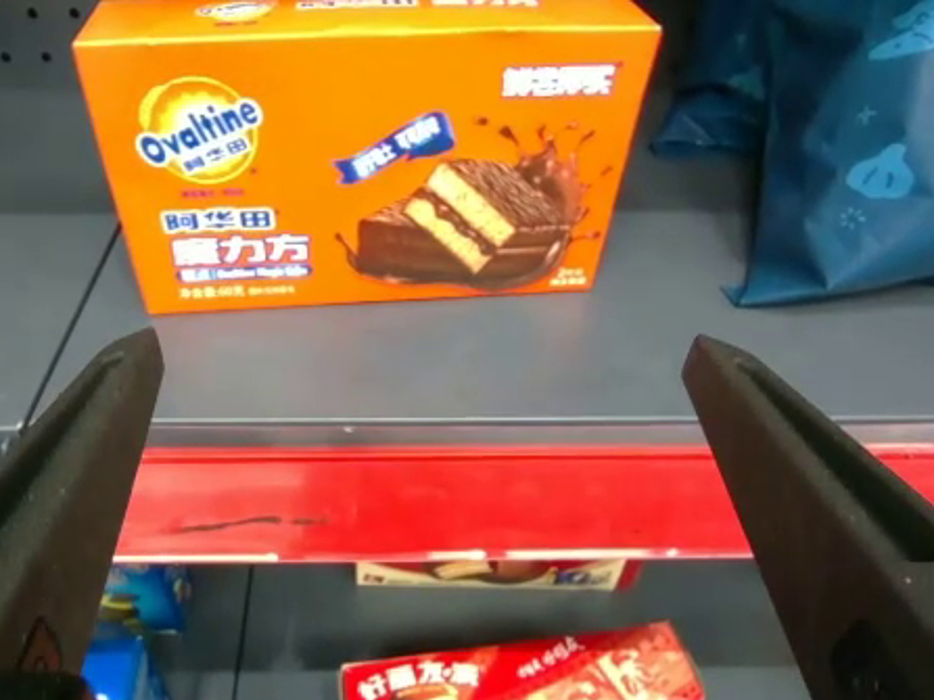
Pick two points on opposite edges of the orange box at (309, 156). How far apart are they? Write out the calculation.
Physical size ≈ 18.6 cm
Edge pixels: (103, 156), (625, 156)
Size in pixels = 625 - 103 = 522 px
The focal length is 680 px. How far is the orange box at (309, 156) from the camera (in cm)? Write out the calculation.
Depth = focal length × physical size / size in pixels = 680 × 18.6 / 522 = 24.2 cm
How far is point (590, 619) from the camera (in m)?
0.627
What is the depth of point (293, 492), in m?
0.232
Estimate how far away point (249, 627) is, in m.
0.616
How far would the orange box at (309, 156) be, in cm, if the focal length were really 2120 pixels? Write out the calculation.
Depth = focal length × physical size / size in pixels = 2120 × 18.6 / 522 = 75.5 cm
